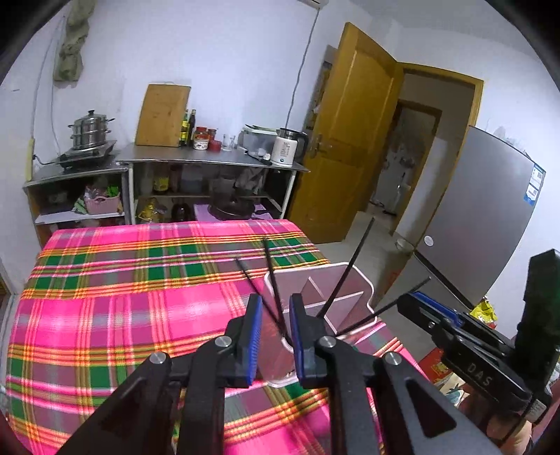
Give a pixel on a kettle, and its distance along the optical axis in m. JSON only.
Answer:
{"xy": [288, 147], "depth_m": 1.222}

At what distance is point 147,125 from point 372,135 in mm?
1772

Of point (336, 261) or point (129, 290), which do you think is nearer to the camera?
point (129, 290)

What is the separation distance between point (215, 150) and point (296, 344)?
1.462m

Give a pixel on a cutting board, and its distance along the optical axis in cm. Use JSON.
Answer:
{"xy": [163, 115], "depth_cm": 108.5}

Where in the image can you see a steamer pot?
(90,131)

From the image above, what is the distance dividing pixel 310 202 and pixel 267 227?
1.130 m

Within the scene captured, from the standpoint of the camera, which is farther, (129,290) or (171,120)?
(171,120)

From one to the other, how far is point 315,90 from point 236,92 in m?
0.683

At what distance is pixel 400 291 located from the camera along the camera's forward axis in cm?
110.1

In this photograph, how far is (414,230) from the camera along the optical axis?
101.05 inches

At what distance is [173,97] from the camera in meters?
1.046

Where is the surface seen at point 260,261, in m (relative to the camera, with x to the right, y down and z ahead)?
(-0.039, 0.039, 0.493)

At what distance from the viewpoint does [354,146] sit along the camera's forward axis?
155.7 cm

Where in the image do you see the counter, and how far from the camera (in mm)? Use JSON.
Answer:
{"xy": [105, 279], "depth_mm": 314}

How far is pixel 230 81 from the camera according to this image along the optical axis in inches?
46.45

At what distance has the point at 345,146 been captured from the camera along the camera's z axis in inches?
59.92

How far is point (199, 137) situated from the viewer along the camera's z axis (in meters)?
1.268

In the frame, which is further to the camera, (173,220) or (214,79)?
(173,220)

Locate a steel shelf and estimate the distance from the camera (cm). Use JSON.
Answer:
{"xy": [210, 160], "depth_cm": 107.3}

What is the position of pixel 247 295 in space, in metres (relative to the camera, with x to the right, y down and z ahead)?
(-0.057, 0.096, 0.395)

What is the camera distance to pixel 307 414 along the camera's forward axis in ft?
0.749
